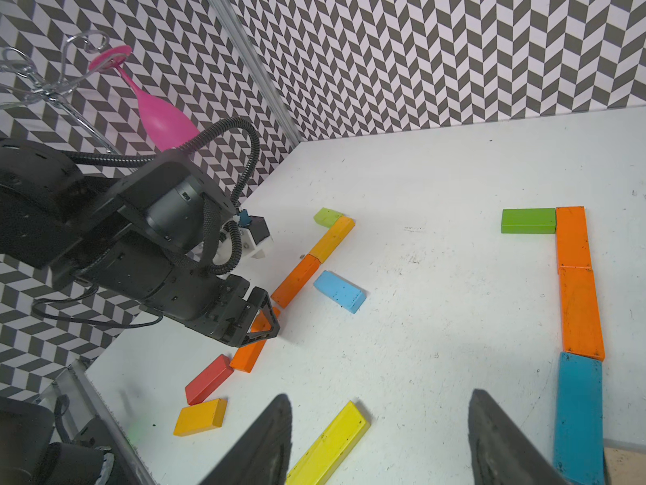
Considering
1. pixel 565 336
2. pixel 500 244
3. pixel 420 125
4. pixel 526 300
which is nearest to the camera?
pixel 565 336

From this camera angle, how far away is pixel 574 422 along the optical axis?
0.177 meters

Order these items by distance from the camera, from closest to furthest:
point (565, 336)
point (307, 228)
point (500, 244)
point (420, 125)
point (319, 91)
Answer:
point (565, 336) → point (500, 244) → point (307, 228) → point (420, 125) → point (319, 91)

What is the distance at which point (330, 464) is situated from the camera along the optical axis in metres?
0.245

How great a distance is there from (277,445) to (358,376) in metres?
0.236

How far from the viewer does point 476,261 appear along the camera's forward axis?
0.317 metres

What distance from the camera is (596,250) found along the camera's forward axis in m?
0.257

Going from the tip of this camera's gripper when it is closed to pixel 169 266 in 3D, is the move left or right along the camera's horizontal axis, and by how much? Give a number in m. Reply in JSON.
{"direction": "left", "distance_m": 0.159}

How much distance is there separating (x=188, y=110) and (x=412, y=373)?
744 millimetres

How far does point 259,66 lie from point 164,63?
0.225 meters

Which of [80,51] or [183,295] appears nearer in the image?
[183,295]

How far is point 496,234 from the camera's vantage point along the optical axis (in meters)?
0.329

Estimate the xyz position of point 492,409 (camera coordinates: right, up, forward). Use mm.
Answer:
(50, -46, 72)

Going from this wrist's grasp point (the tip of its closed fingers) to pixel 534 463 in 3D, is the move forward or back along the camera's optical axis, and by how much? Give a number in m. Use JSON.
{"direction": "back", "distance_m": 0.037}

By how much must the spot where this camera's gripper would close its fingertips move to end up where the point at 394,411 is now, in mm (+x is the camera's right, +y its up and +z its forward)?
(53, -102, 165)

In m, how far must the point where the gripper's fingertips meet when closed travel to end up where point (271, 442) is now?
0.036

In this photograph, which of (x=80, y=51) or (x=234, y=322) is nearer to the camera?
(x=234, y=322)

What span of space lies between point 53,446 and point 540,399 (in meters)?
0.527

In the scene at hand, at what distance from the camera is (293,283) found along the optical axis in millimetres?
434

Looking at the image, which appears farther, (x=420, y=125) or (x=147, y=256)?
(x=420, y=125)

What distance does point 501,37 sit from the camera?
41.7 cm

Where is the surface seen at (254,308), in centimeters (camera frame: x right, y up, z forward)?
(-7.8, -7.5, 33.3)

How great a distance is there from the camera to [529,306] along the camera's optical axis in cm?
25.4

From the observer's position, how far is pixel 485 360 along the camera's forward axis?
24.4 centimetres

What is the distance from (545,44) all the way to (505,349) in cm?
44.8

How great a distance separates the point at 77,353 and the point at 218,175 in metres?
0.469

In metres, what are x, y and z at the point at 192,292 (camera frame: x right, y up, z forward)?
(-0.129, -0.048, 0.295)
